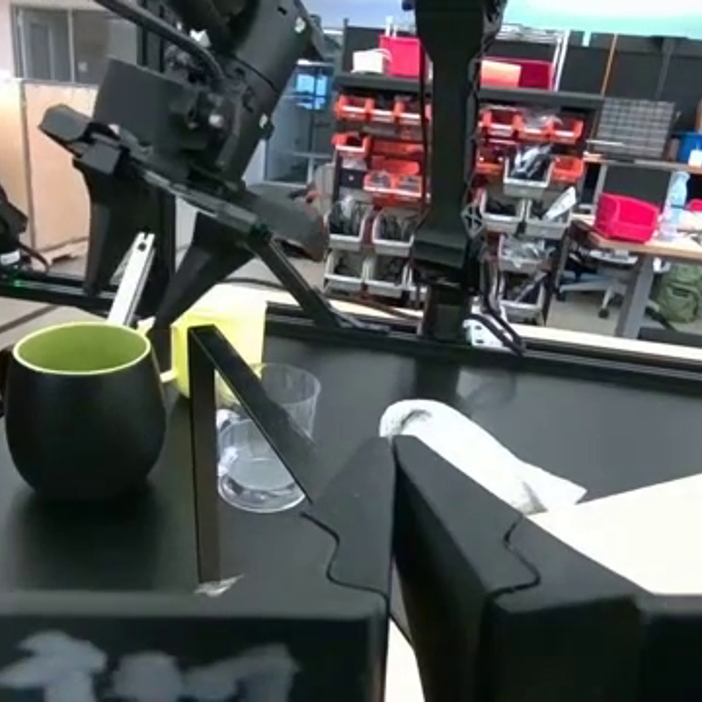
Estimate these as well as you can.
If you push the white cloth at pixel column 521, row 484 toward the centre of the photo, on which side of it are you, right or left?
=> Right.
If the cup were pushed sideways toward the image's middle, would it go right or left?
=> Right.
